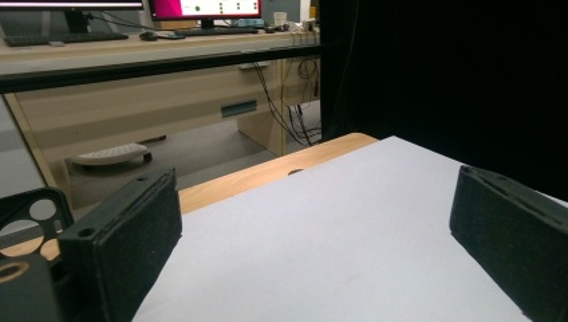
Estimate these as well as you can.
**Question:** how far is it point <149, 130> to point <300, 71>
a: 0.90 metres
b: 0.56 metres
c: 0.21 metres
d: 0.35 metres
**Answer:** a

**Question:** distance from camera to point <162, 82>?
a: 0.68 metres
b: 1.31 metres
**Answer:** b

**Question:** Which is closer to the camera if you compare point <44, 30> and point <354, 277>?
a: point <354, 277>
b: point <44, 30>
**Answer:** a

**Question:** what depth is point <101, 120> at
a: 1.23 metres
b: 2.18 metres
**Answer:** a

